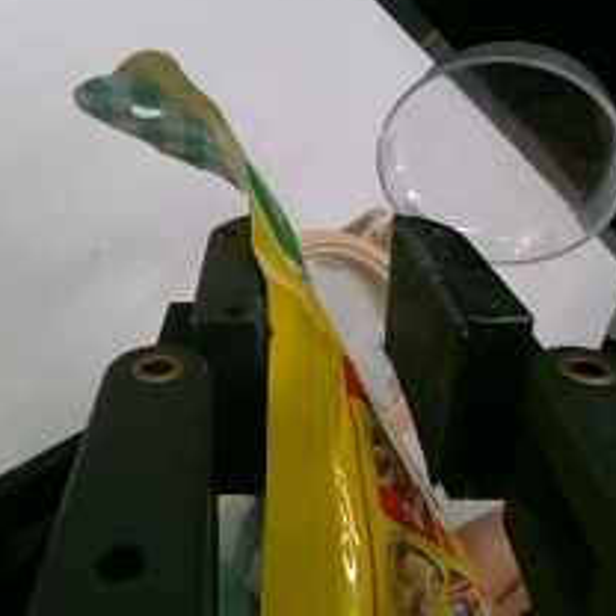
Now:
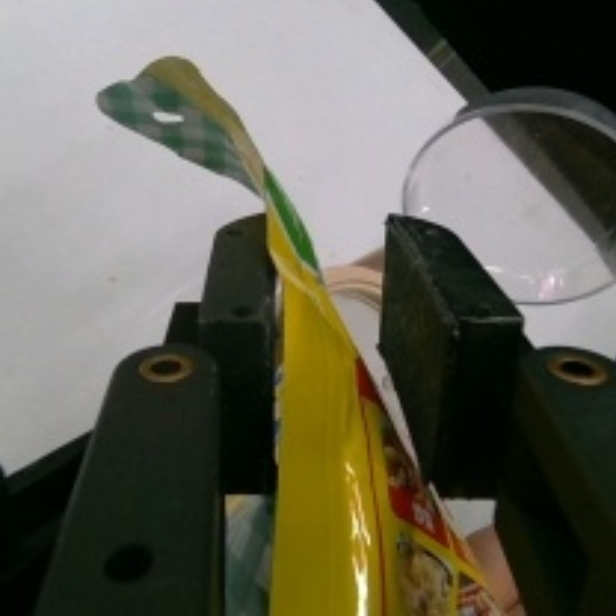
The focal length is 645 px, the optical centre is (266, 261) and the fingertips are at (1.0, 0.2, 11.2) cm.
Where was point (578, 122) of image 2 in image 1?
[547, 72]
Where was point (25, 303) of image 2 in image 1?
[7, 277]
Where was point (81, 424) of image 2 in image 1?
[65, 396]
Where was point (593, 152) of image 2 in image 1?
[565, 107]
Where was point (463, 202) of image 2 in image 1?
[438, 164]
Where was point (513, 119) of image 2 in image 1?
[484, 76]
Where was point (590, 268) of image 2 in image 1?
[565, 225]
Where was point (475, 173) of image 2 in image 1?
[448, 133]
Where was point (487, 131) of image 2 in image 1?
[457, 88]
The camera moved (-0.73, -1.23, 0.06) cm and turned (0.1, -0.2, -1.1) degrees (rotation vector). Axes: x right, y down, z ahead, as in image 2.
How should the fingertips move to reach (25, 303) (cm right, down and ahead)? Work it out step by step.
Match in image 1: (7, 277)
Lens distortion: small
Without the rotation = (7, 277) rotated by (-0.1, 0.2, 1.1) degrees = (9, 273)
Parallax in y = 273 - 303 = -30 px
Pixels from centre = 273 - 261 = 12 px
Depth = (focal length * move down - pixels from centre * move ahead) / parallax = (645 * (-1.23) - 12 * 0.06) / (-30) = (-793.35 - 0.72) / (-30) = -794.07 / (-30) = 26.5 cm
Right of the camera = (x - centre x) * depth / focal length = (25 - 266) * 26.5 / 645 = -9.9 cm
Down from the camera = (y - centre y) * depth / focal length = (303 - 261) * 26.5 / 645 = 1.7 cm
From the fingertips = (right, down, depth) - fingertips = (-9.9, 1.7, 26.5) - (1.0, 0.2, 11.2) = (-10.9, 1.5, 15.3) cm
If I closed now, would that point be between the fingertips? no
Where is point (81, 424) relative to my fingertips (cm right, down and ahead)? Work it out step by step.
Match in image 1: (65, 396)
Lens distortion: small
Without the rotation = (65, 396) rotated by (-0.1, 0.2, 1.1) degrees = (65, 393)
Parallax in y = 393 - 424 = -31 px
Pixels from centre = 393 - 261 = 132 px
Depth = (focal length * move down - pixels from centre * move ahead) / parallax = (645 * (-1.23) - 132 * 0.06) / (-31) = (-793.35 - 7.92) / (-31) = -801.27 / (-31) = 25.8 cm
Right of the camera = (x - centre x) * depth / focal length = (81 - 266) * 25.8 / 645 = -7.4 cm
Down from the camera = (y - centre y) * depth / focal length = (424 - 261) * 25.8 / 645 = 6.5 cm
From the fingertips = (right, down, depth) - fingertips = (-7.4, 6.5, 25.8) - (1.0, 0.2, 11.2) = (-8.4, 6.3, 14.6) cm
If I closed now, would that point be between the fingertips? no
